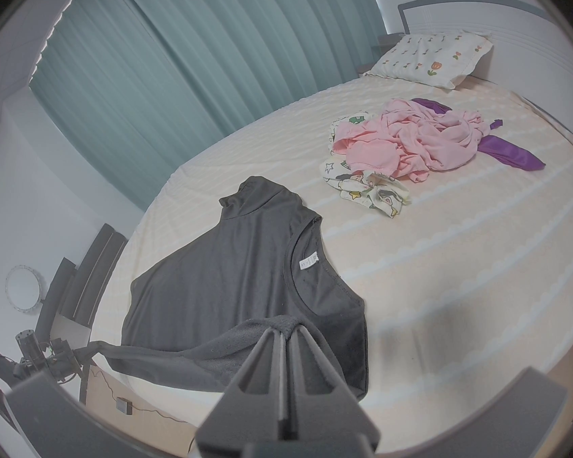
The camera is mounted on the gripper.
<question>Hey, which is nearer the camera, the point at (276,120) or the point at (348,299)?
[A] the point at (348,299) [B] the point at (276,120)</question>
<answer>[A] the point at (348,299)</answer>
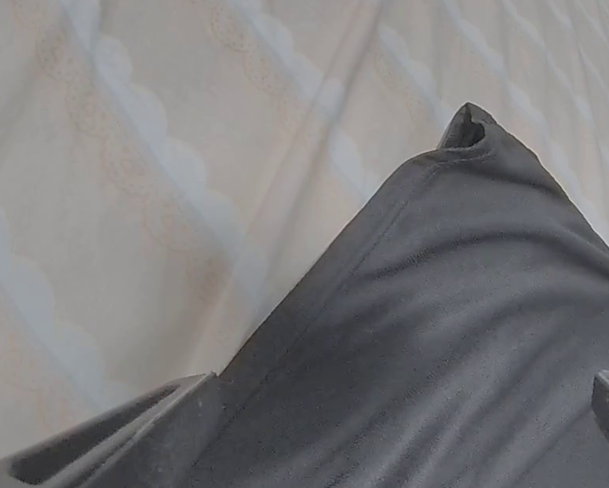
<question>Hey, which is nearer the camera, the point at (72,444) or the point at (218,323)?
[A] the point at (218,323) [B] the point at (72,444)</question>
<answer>[B] the point at (72,444)</answer>
